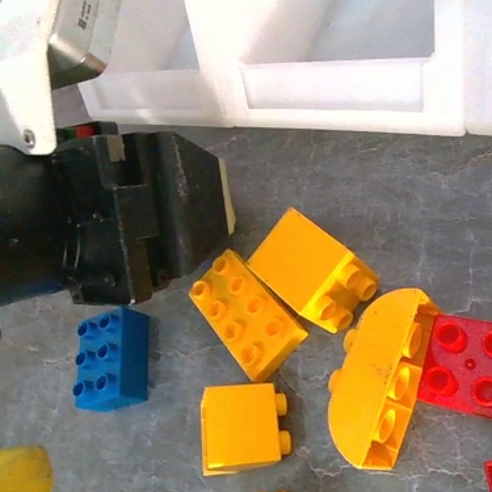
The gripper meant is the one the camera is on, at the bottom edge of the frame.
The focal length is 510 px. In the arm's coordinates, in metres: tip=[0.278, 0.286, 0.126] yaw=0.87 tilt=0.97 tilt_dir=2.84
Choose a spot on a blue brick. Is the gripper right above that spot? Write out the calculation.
Blue brick: at (112, 361)
Going straight down, the gripper lands at: (461, 486)
Gap right in the picture ≈ -0.162 m
Gap up in the picture ≈ 0.061 m
Picture right, in the arm's axes = (cos(yaw), sin(yaw)) = (cos(0.87), sin(0.87)) = (0.645, 0.764)
Picture up, in the arm's axes = (-sin(yaw), cos(yaw)) = (-0.764, 0.645)
Move = gap right × picture right + gap up × picture up = -0.162 × (0.645, 0.764) + 0.061 × (-0.764, 0.645) = (-0.151, -0.084) m
Target = tip + move = (0.278, 0.286) + (-0.151, -0.084) = (0.127, 0.202) m
Distance to move = √((-0.151)² + (-0.084)²) = 0.173 m
Lined up (within 0.02 m)? 0.173 ≥ 0.02, so no
